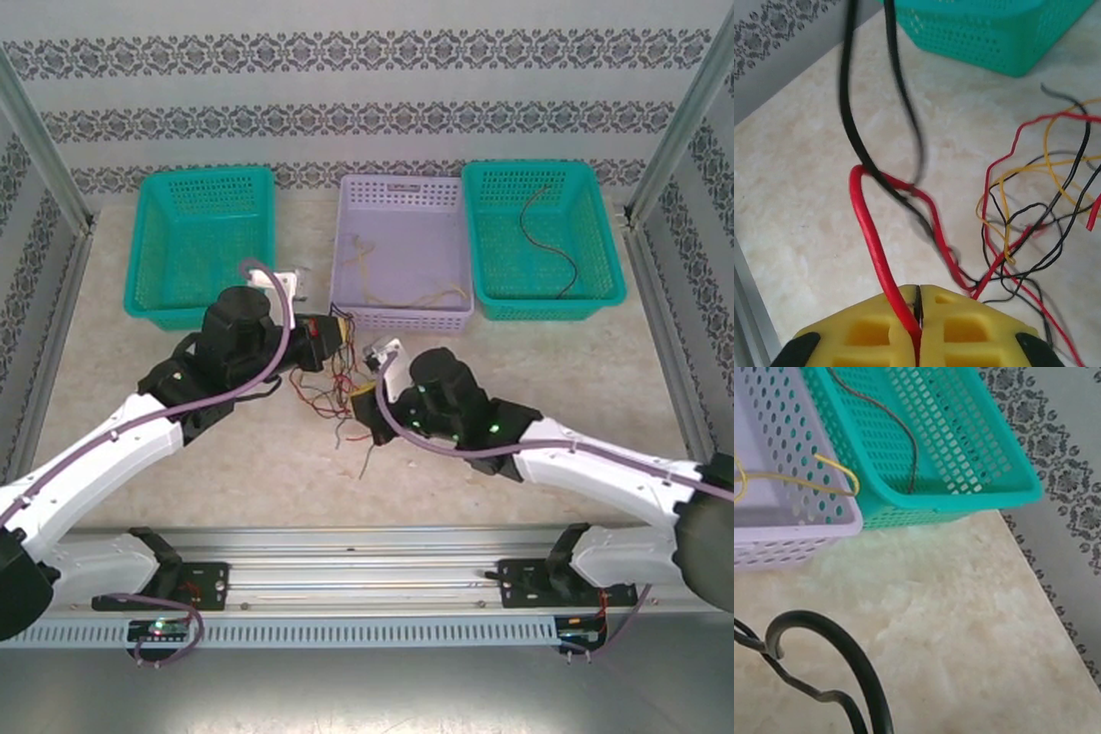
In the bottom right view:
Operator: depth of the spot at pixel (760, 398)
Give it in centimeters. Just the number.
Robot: 47.7
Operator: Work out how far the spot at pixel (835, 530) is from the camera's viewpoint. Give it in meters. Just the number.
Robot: 0.380
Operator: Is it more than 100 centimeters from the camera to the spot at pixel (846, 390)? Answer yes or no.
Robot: no
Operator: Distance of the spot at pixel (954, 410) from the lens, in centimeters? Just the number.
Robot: 63.9
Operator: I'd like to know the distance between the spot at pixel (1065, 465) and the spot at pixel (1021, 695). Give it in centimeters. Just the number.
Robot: 33.8
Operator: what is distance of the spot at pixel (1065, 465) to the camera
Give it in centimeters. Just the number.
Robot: 74.0
